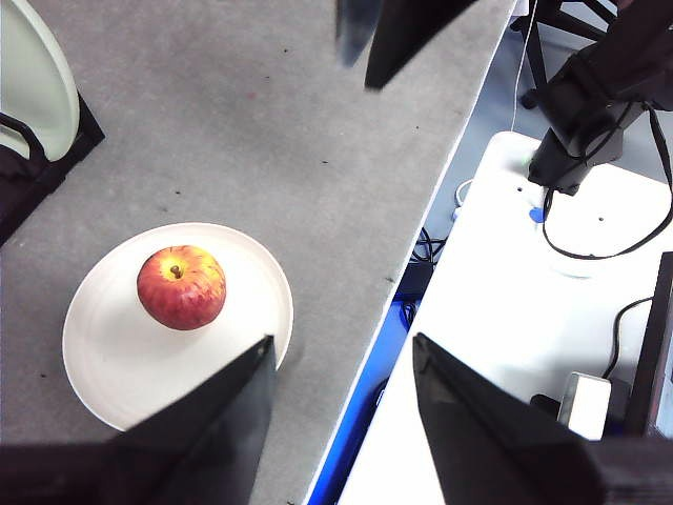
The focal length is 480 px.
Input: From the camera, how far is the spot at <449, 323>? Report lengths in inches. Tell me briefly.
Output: Estimated at 18.4 inches.
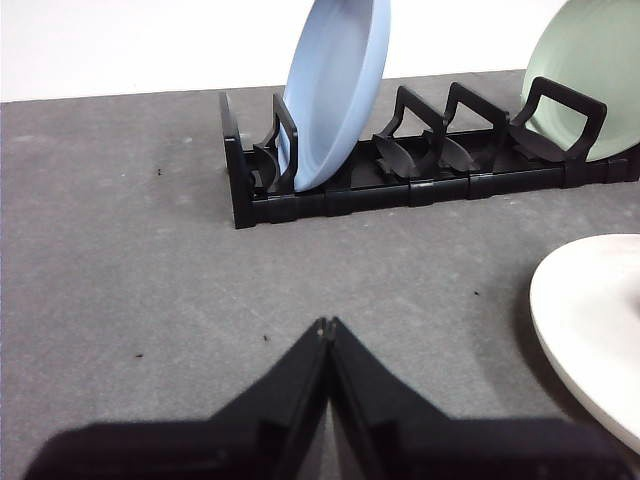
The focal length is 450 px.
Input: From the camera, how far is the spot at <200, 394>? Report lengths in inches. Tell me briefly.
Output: Estimated at 9.4 inches.
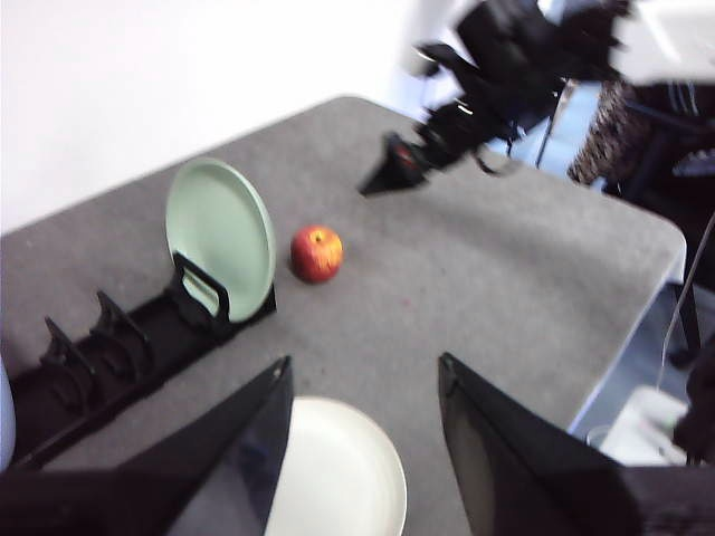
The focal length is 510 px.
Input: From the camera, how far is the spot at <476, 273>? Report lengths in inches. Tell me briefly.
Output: Estimated at 29.0 inches.
